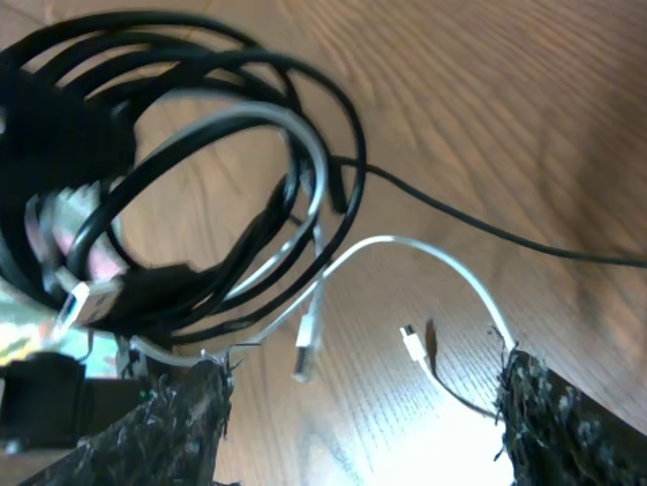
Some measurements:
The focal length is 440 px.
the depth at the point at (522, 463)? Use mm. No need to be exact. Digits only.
78
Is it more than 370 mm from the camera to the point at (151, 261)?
yes
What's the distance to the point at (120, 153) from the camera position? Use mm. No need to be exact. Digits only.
113
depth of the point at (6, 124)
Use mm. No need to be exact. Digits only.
102
